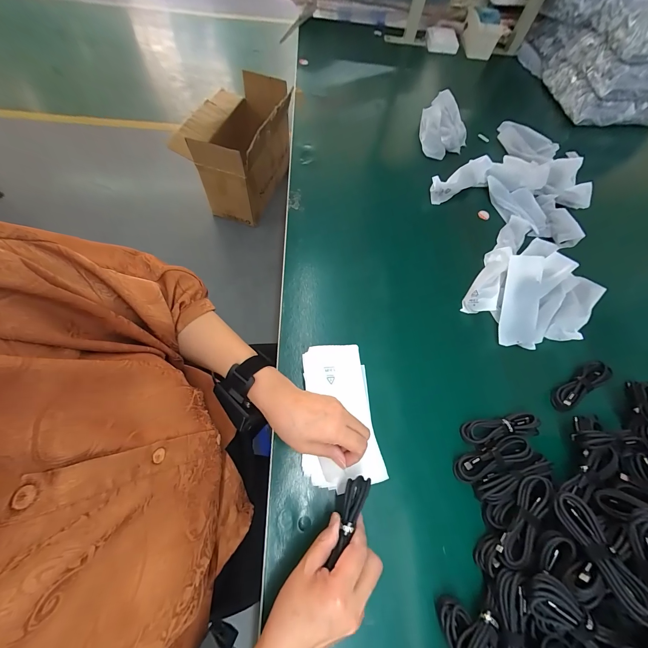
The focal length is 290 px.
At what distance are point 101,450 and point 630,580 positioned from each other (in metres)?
0.499

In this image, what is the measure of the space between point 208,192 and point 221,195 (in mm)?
86

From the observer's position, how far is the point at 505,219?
616 millimetres

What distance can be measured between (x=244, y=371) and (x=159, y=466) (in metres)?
0.131

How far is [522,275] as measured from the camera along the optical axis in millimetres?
503

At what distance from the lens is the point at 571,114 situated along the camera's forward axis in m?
0.777

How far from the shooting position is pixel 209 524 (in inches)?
11.04

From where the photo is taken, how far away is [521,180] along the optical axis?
2.043 ft

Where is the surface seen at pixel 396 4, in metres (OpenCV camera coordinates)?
(0.228, -1.008, 0.928)

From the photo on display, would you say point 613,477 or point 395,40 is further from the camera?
point 395,40

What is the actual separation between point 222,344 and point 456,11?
122.4cm

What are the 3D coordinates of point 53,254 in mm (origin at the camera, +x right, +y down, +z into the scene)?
(-226, -58, 245)

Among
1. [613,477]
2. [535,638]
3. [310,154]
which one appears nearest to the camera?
[535,638]

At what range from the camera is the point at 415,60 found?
0.895 metres

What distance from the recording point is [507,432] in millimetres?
418

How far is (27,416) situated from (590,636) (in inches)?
20.18

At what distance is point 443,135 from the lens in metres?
0.683

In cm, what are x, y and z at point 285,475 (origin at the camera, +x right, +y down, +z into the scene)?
(-5.0, 19.7, 38.1)

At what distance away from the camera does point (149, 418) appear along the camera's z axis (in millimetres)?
251

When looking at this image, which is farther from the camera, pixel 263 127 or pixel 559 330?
pixel 263 127

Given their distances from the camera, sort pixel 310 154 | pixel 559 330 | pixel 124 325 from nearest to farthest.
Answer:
pixel 124 325, pixel 559 330, pixel 310 154

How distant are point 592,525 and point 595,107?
977 millimetres
